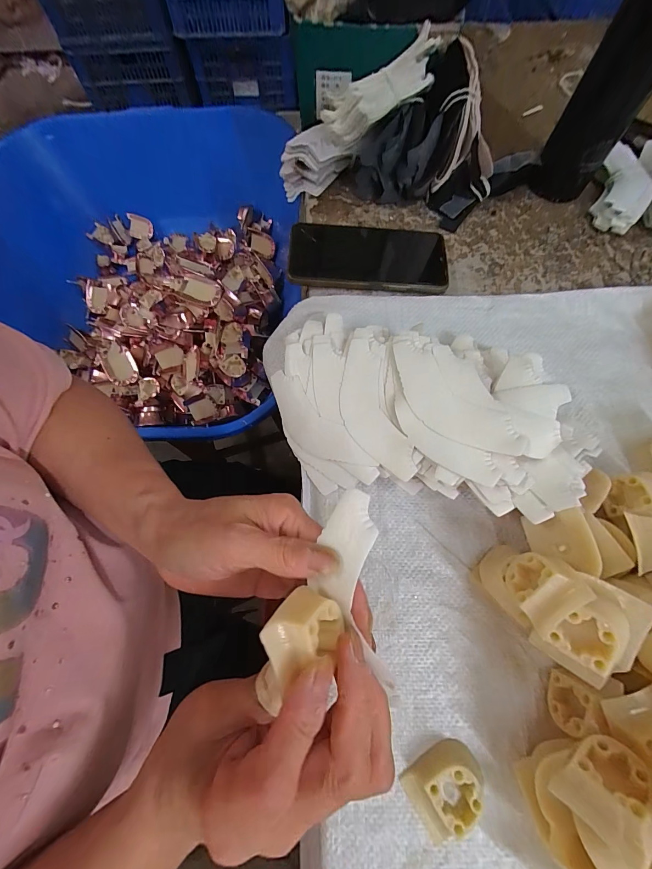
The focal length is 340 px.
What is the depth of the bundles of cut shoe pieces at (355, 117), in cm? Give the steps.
Edges: (284, 190), (439, 36)
True size: about 23.9 cm
Size in the image = sqrt((439 - 284)^2 + (190 - 36)^2) = 218 px
Distance from the camera = focal length * true size / size in the image = 340 * 23.9 / 218 = 37.3 cm
